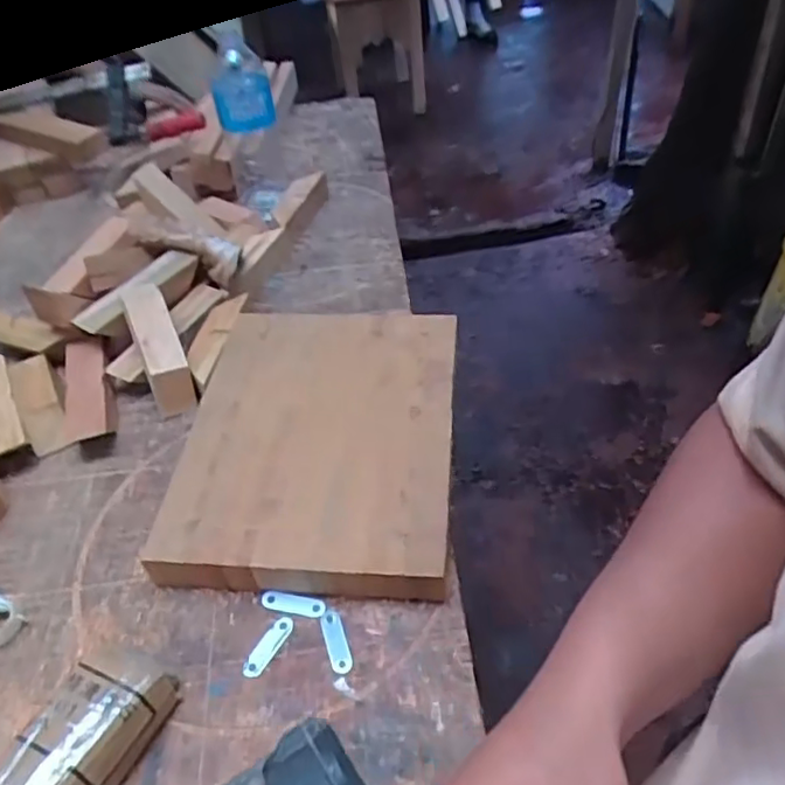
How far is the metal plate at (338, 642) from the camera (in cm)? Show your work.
Edges: (327, 609), (345, 675)
Physical size ≈ 5.5 cm
Size in the image = √((345 − 327)² + (675 − 609)²) = 68 px
Focal length ≈ 700 px
Distance from the camera = focal length × physical size ÷ size in the image = 700 × 5.5 ÷ 68 = 56.6 cm
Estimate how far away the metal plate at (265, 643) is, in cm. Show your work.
Edges: (289, 617), (246, 677)
Physical size ≈ 6.0 cm
Size in the image = √((289 − 246)² + (677 − 617)²) = 74 px
Distance from the camera = focal length × physical size ÷ size in the image = 700 × 6.0 ÷ 74 = 56.8 cm
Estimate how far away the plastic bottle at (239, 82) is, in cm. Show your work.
Edges: (228, 31), (250, 132)
Physical size ≈ 14.2 cm
Size in the image = √((250 − 228)² + (132 − 31)²) = 103 px
Distance from the camera = focal length × physical size ÷ size in the image = 700 × 14.2 ÷ 103 = 96.5 cm
